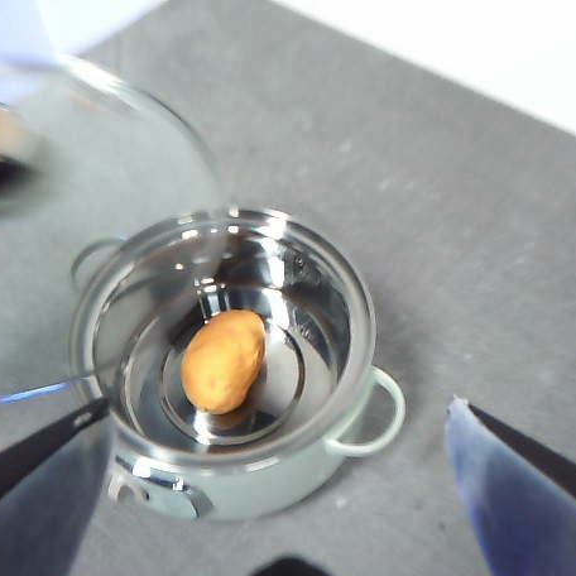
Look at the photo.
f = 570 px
Measured side to side, is the potato @ (222, 361) larger than 50 mm? (Y/N)
=> Y
Determine the length of the potato @ (222, 361).
=> 93 mm
